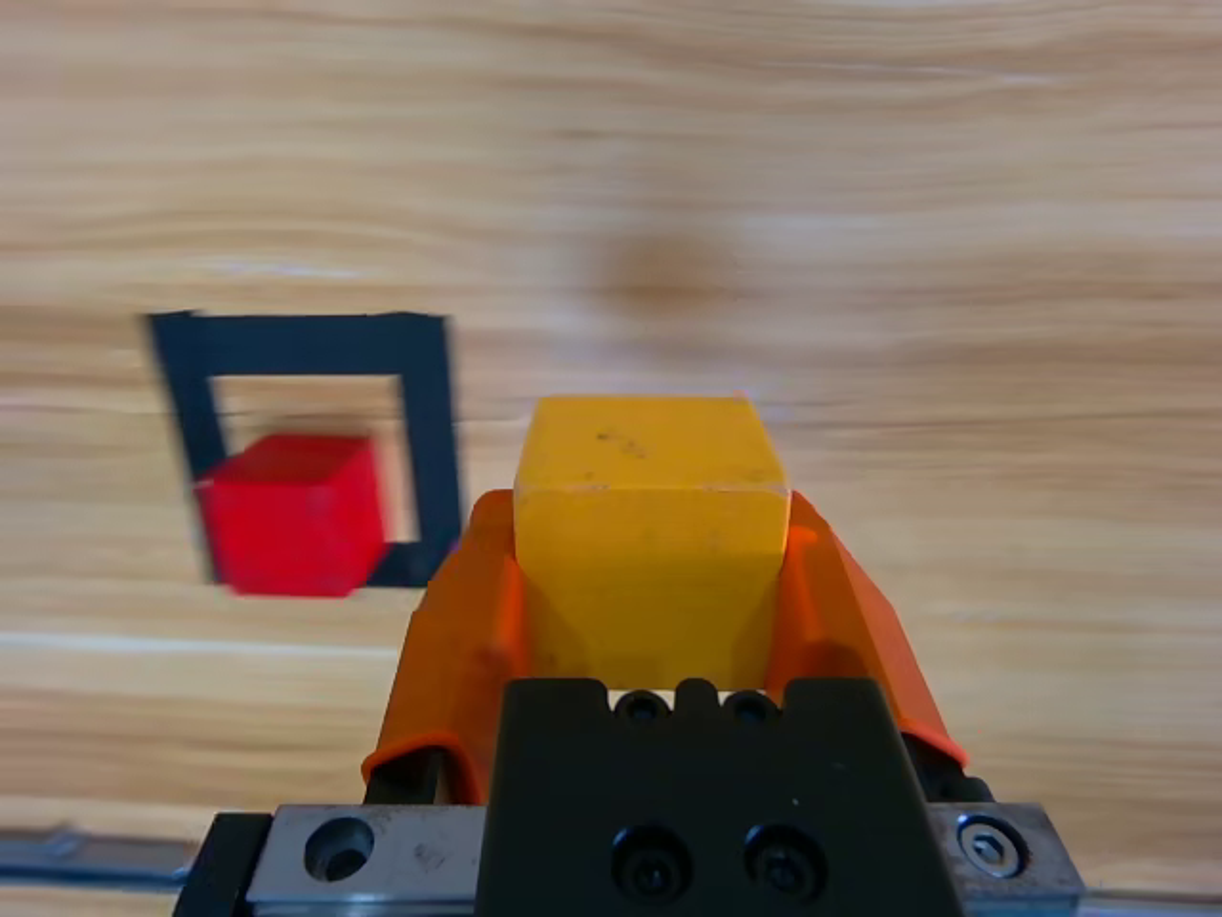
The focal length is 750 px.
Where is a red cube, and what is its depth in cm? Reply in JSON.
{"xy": [285, 512], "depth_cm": 22.1}
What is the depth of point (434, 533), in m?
0.268
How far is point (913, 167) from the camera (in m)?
0.208
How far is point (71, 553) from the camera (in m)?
0.282
